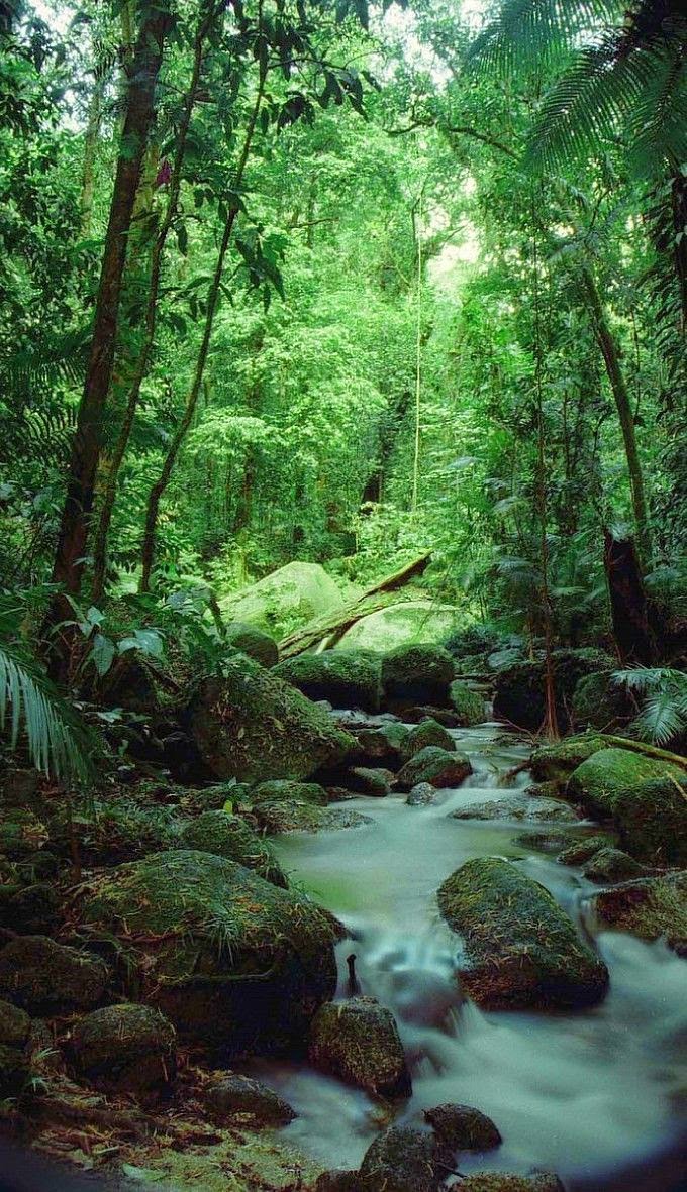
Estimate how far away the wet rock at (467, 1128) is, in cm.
276.4
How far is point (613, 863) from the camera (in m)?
5.137
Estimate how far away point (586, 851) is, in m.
5.469
